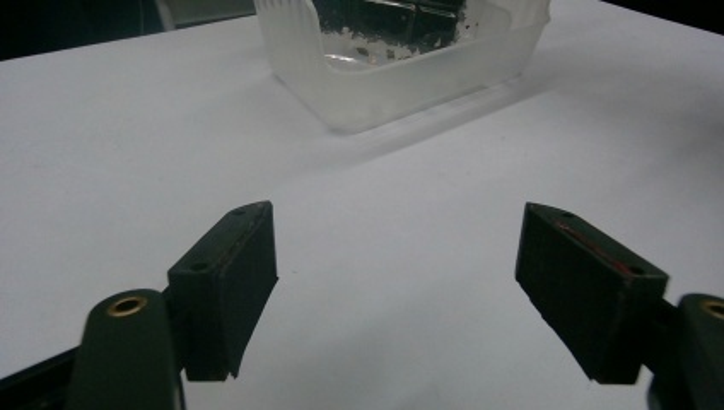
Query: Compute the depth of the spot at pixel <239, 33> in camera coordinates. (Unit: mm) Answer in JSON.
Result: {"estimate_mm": 398}
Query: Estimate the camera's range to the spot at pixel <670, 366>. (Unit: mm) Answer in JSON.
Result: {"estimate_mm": 62}
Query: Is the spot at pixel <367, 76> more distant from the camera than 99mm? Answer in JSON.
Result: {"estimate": true}
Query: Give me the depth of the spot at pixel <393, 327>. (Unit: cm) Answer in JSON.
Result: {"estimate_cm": 17.4}
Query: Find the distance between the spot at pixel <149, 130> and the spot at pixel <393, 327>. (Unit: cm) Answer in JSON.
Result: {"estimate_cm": 22.8}
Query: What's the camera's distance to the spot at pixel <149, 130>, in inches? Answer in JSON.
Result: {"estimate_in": 10.7}
